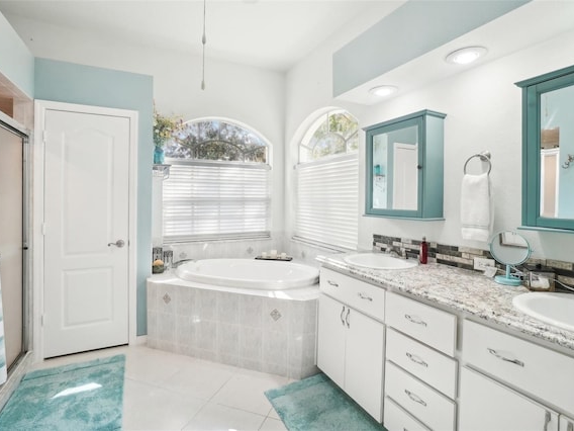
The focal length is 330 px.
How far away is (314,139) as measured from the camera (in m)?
3.92

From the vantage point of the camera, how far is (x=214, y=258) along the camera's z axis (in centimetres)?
390

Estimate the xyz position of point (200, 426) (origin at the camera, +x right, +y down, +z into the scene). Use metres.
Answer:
(-0.52, 1.26, 1.97)

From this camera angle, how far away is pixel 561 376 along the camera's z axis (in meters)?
1.05

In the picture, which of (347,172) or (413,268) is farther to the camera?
(347,172)

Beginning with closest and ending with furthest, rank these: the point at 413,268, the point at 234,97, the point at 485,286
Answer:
the point at 485,286, the point at 413,268, the point at 234,97

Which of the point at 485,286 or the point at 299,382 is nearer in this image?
the point at 485,286

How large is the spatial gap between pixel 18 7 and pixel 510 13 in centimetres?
376

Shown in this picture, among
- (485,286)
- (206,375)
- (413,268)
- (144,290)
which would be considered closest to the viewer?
(485,286)

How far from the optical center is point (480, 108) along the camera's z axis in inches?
78.0

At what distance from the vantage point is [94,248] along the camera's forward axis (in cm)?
294

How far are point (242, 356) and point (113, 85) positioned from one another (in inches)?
102

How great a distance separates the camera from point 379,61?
2.19 metres

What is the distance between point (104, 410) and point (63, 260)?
1.34 metres

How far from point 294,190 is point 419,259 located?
2137 millimetres

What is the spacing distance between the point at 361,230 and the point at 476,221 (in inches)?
47.4

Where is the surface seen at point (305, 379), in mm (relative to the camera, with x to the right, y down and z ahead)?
(142, 1235, 2465)

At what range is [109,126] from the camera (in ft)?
9.64

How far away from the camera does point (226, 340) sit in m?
2.73

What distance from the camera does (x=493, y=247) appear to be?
1.85m

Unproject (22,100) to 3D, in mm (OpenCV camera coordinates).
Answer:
(-2120, -921, 2673)

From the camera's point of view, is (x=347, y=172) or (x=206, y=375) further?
(x=347, y=172)

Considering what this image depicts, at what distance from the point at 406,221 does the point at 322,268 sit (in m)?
0.75
